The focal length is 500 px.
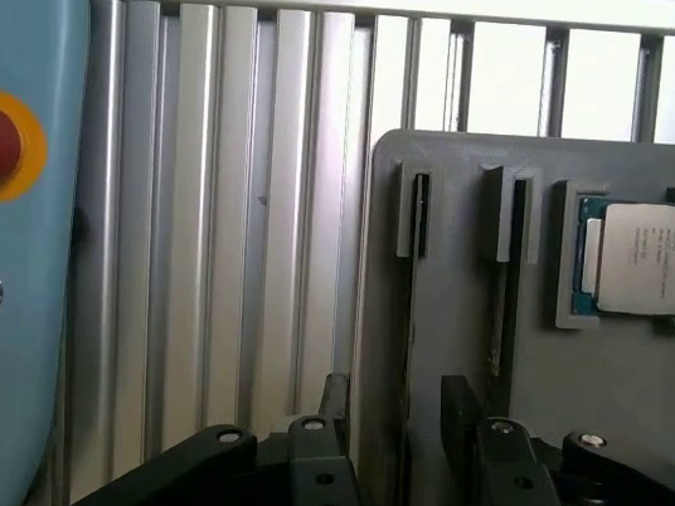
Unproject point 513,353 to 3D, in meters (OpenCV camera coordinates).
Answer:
(0.063, 0.036, 0.175)

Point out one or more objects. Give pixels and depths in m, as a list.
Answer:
- bench [229, 259]: 0.212 m
- ram [408, 348]: 0.194 m

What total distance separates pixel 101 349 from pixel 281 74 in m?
0.139

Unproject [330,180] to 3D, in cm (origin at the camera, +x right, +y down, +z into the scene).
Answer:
(-0.3, -3.0, 20.8)

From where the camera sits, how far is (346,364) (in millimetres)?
213

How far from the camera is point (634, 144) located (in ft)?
0.640

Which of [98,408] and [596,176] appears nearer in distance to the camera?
[596,176]

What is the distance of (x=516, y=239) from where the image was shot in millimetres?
176

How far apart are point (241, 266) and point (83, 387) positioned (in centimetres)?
8.6

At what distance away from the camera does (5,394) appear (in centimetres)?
17.6

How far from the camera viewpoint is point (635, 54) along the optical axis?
200 millimetres

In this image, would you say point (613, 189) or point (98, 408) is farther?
point (98, 408)

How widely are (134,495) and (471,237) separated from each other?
154 millimetres

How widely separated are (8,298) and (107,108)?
0.280 ft

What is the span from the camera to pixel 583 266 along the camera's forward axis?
0.612ft

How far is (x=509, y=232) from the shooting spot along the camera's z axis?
0.177 m

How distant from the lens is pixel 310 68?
0.678 ft
